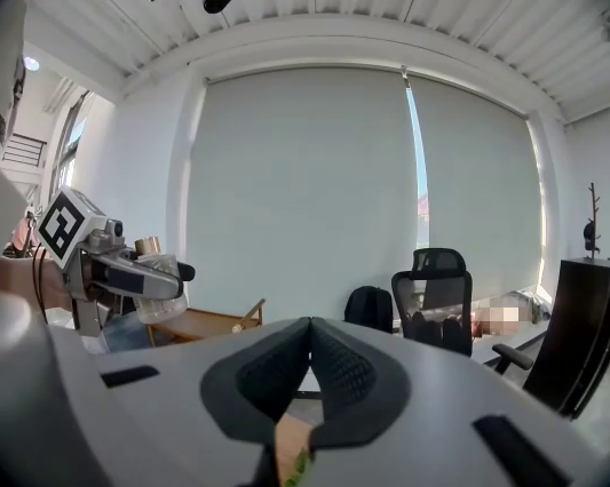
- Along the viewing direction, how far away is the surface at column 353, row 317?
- 1.063 m.
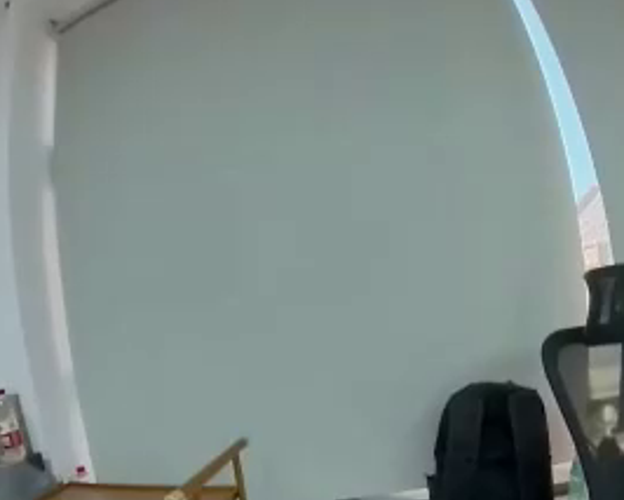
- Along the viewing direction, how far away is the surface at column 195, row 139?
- 1.218 m.
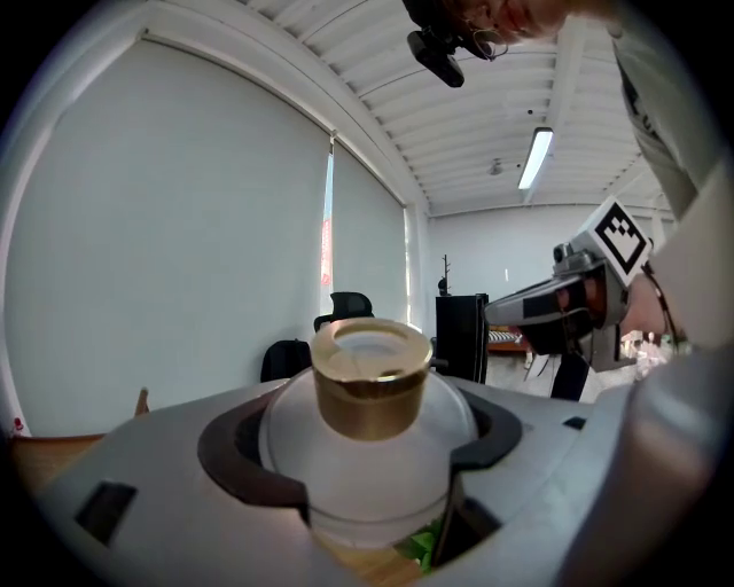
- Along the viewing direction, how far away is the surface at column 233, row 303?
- 0.757 m.
